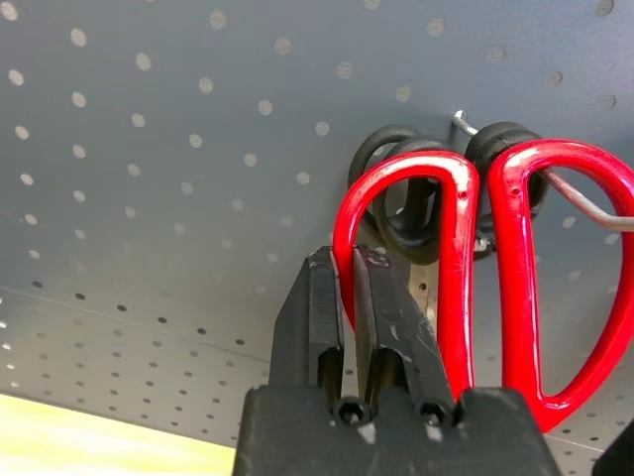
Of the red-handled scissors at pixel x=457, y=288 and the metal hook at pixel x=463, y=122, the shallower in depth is the red-handled scissors.
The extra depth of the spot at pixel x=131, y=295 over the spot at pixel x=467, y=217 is 4.6 in.
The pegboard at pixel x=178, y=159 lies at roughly 6.7 in from the camera.
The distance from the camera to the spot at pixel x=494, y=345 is 9.1 in.
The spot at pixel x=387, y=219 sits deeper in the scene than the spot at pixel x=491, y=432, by 3.1 in.
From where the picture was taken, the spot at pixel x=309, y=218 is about 7.2 in away.
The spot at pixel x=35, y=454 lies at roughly 10.8 in from the camera.
